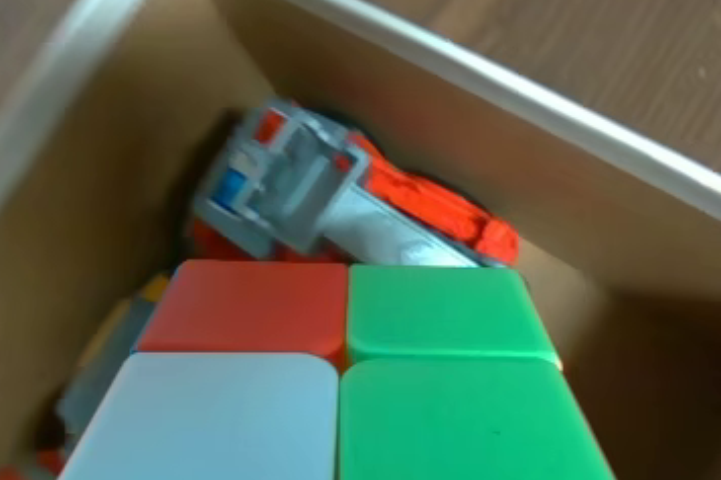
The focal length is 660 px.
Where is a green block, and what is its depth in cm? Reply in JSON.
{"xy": [470, 452], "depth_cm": 6.3}
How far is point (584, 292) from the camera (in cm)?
21.1
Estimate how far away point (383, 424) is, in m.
0.067
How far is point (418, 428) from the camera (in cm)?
6.6
